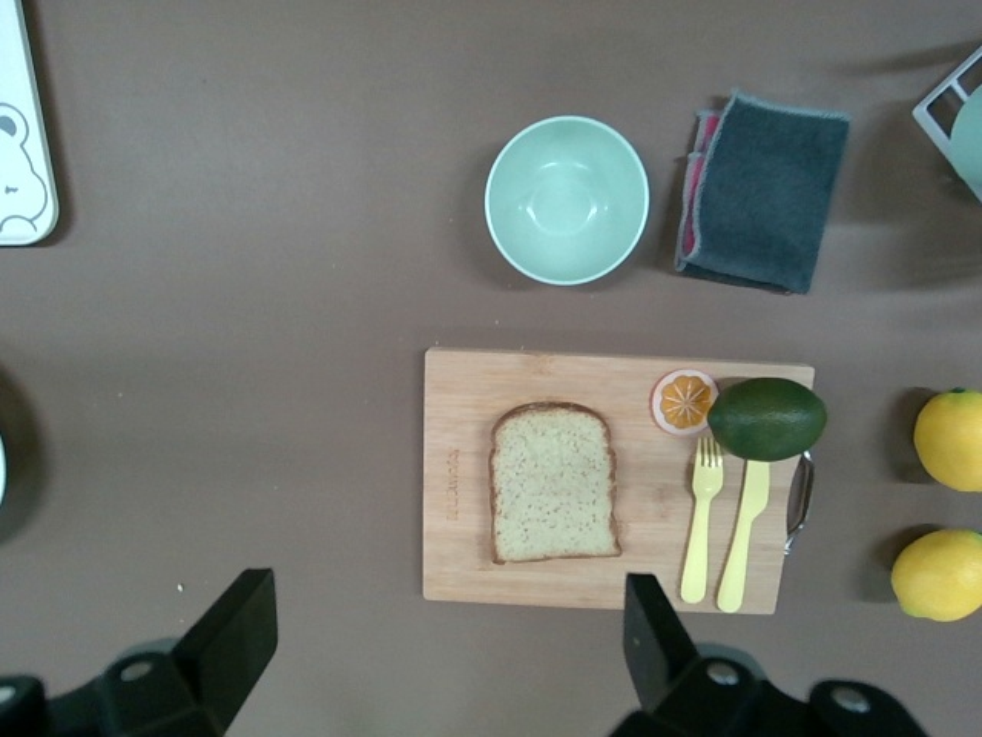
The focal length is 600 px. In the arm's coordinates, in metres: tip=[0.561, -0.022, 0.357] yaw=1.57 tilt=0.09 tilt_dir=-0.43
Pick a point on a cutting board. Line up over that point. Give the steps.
Cutting board: at (471, 384)
Going straight down, the gripper lands at: (492, 361)
Offset right in the picture: about -0.018 m
Offset up in the picture: about -0.020 m
Picture right, in the arm's axes = (cos(yaw), sin(yaw)) = (cos(1.57), sin(1.57)) = (0.001, 1.000)
Picture up, in the arm's axes = (-sin(yaw), cos(yaw)) = (-1.000, 0.001)
Move = offset right * picture right + offset up * picture up = -0.018 * (0.001, 1.000) + (-0.020) * (-1.000, 0.001) = (0.020, -0.018) m
Goal = tip + move = (0.561, -0.022) + (0.020, -0.018) = (0.581, -0.040) m
Distance to move = sqrt(0.020^2 + (-0.018)^2) = 0.027 m
Lined up already (within 0.02 m)? 0.027 >= 0.02, so no
